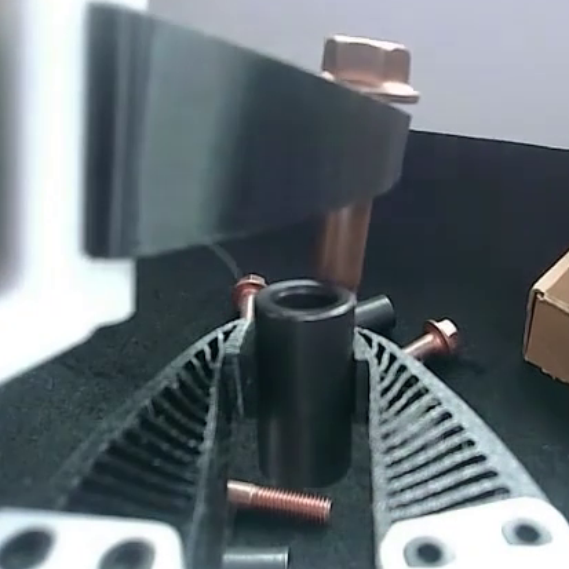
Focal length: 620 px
1. What is the length of the sleeve at its widest or tallest, whichever is longer? Use mm. Number only.
41
2. How much jaw opening does the sleeve require? Use mm. Number only.
19
3. I want to know how far the sleeve is from the camera. Use mm. Number only.
117
